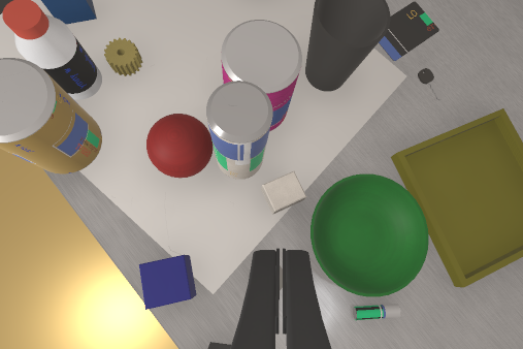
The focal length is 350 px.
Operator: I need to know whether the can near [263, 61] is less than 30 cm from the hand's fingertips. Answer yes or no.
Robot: yes
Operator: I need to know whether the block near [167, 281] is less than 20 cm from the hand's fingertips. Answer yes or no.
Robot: no
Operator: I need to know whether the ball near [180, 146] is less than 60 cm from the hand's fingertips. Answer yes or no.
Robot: yes
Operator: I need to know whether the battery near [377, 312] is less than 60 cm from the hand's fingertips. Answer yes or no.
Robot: yes
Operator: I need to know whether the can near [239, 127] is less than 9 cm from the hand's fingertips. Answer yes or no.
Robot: no
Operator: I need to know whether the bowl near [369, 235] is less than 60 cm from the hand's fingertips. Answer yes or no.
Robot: yes
